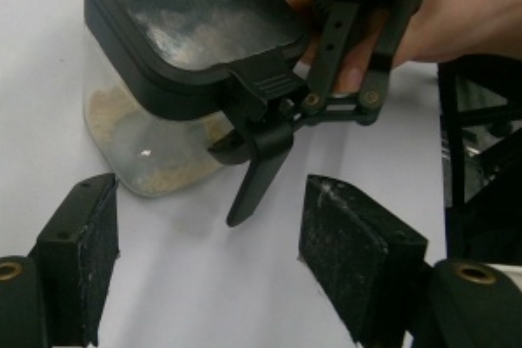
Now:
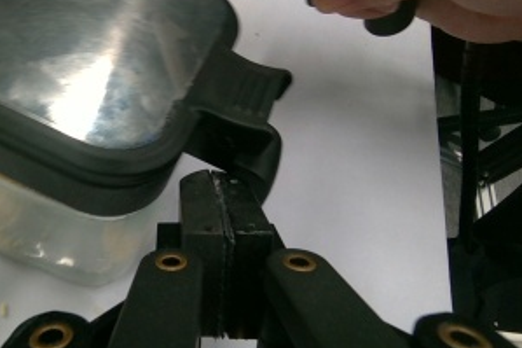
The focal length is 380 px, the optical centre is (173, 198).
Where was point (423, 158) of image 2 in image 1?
[426, 130]
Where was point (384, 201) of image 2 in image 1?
[393, 163]
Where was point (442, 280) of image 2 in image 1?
[438, 223]
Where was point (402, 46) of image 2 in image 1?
hidden
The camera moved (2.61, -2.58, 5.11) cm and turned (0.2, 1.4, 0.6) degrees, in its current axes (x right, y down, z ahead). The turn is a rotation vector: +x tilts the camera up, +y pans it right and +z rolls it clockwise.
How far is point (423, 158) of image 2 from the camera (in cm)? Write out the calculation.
Same point in image 1: (426, 130)
Lens distortion: small
With the camera's turn undone = (426, 130) rotated by (-0.2, -1.4, -0.6) degrees = (412, 130)
Parallax in y = 130 − 158 = -28 px
Pixels from centre = 130 − 198 = -68 px
Depth = (focal length × move down − pixels from centre × move ahead) ÷ parallax = (380 × (-2.58) − (-68) × 5.11) ÷ (-28) = (-980.4 − (-347.48)) ÷ (-28) = -632.92 ÷ (-28) = 22.6 cm
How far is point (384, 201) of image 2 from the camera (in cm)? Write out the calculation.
Same point in image 1: (393, 163)
Lens distortion: small
With the camera's turn undone = (393, 163) rotated by (-0.2, -1.4, -0.6) degrees = (380, 163)
Parallax in y = 163 − 201 = -38 px
Pixels from centre = 163 − 198 = -35 px
Depth = (focal length × move down − pixels from centre × move ahead) ÷ parallax = (380 × (-2.58) − (-35) × 5.11) ÷ (-38) = (-980.4 − (-178.85)) ÷ (-38) = -801.55 ÷ (-38) = 21.1 cm
